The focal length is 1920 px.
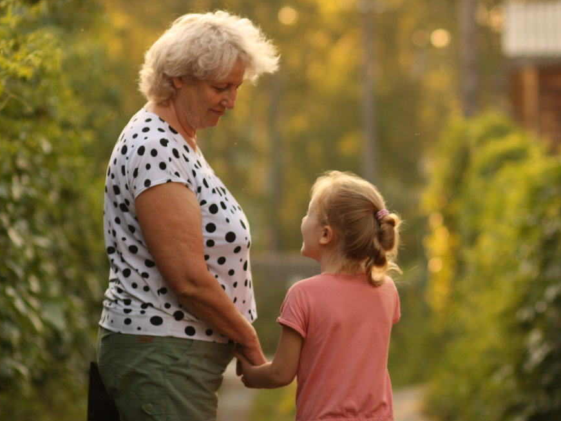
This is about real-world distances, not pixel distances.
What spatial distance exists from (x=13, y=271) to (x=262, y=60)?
284cm

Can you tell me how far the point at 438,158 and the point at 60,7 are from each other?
14.6m

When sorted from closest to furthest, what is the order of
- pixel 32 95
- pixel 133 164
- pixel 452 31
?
pixel 133 164
pixel 32 95
pixel 452 31

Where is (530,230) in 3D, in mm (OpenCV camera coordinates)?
(1768, 141, 13526)

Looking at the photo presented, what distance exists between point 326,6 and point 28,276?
63984 millimetres

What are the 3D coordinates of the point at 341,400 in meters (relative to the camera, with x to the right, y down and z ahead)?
(0.18, 0.56, 5.66)

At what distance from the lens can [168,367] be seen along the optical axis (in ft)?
17.4

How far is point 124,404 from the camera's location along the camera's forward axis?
5.33 meters

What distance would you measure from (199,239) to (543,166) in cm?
844

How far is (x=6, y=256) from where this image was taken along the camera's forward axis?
827 centimetres

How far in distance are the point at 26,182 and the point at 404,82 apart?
69.0 metres

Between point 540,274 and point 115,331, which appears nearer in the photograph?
point 115,331

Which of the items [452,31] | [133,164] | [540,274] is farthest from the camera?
[452,31]

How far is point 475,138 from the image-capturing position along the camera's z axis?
2241cm

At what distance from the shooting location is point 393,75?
256 feet

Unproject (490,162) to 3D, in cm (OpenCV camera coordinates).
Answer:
(209, -47, 1902)

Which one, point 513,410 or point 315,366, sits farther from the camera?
point 513,410

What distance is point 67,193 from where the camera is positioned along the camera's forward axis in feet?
41.3

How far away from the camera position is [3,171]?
7.93 metres

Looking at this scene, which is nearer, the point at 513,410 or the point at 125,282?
the point at 125,282

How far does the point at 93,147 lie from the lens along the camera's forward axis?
1604cm

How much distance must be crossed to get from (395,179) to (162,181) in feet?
233

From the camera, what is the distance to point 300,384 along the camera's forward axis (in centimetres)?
578
